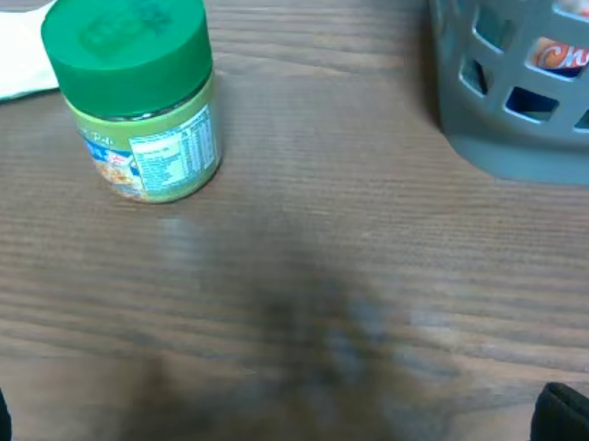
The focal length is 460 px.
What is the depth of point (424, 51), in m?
0.284
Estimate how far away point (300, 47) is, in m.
0.294
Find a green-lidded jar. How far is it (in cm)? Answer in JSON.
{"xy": [127, 44], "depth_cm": 17.5}
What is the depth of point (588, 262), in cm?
20.3
